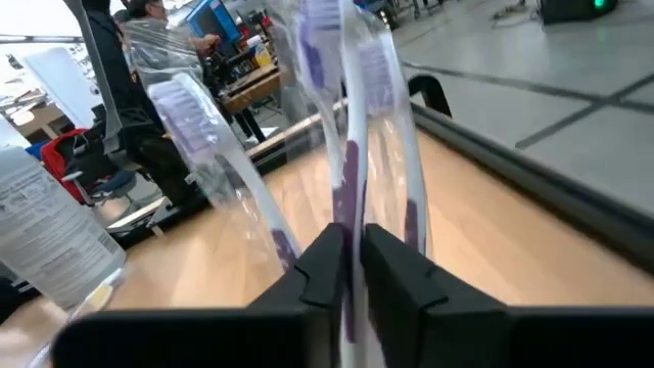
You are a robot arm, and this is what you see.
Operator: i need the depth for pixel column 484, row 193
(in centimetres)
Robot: about 26 cm
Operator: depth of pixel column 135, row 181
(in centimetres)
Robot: about 352 cm
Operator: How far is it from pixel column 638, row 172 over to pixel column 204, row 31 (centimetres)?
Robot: about 317 cm
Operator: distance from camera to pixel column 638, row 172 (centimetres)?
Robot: about 124 cm
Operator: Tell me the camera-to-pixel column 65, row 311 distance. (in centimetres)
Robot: about 46 cm
